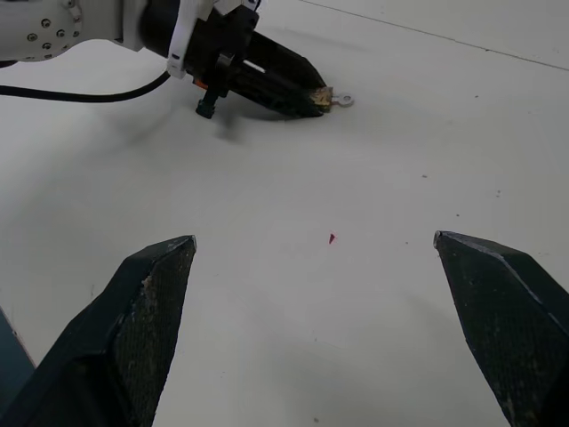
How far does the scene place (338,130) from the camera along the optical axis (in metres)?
0.249

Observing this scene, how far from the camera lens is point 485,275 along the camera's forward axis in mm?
78

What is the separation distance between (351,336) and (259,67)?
0.651ft

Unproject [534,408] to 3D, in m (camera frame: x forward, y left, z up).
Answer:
(0.063, -0.046, -0.036)

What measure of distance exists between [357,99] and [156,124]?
16.0cm

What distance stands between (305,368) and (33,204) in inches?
9.27

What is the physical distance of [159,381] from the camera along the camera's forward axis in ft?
0.248

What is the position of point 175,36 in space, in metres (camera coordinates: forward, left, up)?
(0.224, 0.067, 0.113)

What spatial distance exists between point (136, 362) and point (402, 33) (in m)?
0.333

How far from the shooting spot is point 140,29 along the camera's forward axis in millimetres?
242

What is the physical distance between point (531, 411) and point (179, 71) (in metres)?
0.251

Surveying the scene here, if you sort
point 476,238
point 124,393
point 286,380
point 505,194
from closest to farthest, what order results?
point 124,393
point 476,238
point 286,380
point 505,194

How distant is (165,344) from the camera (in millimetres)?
80

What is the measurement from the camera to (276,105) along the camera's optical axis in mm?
259

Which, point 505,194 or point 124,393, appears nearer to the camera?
point 124,393

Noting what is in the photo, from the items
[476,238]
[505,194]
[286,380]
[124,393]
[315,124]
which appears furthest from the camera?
[315,124]

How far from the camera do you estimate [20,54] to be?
214 millimetres

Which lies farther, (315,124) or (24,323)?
(315,124)

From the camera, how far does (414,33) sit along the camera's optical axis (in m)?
0.304

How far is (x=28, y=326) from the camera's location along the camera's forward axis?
0.203 meters

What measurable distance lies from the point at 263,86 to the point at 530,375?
229mm

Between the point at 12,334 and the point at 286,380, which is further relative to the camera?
the point at 12,334

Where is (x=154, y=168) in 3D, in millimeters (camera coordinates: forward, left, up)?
(256, 92, 33)
